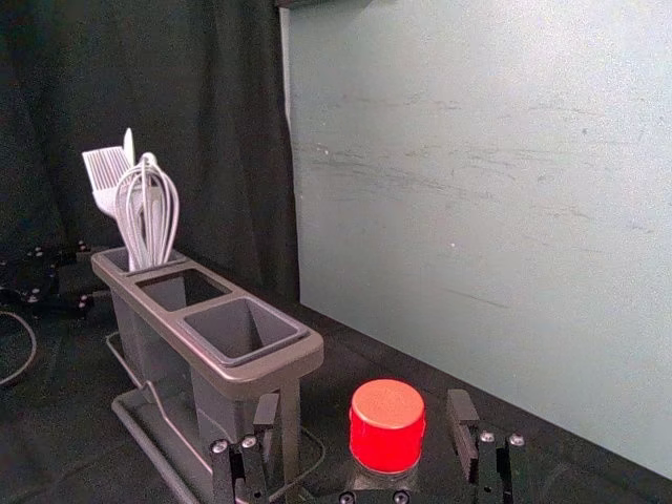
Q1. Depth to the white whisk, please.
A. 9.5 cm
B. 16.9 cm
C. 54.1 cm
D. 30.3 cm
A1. D

